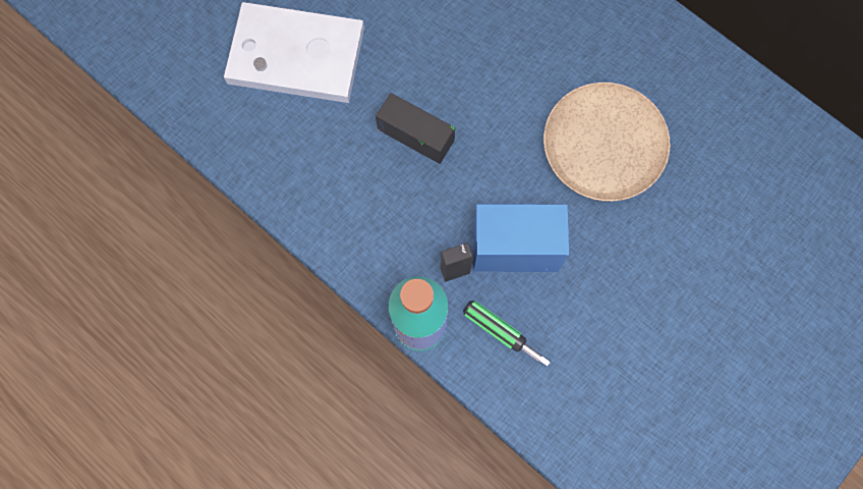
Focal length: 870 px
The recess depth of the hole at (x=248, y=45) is 0.8cm.
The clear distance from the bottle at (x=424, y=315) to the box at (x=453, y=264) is 2.7cm.
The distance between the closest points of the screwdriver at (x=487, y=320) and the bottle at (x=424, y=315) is 2.0cm.
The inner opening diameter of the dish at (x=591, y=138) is 14.2cm.
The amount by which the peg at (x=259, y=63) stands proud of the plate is 0.7cm.
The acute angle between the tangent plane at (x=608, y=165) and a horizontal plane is 0°.
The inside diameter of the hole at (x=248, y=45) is 1.7cm.
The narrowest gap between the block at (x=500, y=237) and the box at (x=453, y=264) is 0.5cm.
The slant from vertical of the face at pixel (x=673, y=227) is 90°.
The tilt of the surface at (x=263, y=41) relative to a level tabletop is 0°.
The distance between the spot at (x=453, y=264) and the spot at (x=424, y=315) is 10.3cm.
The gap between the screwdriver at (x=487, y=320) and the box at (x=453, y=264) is 3.1cm.
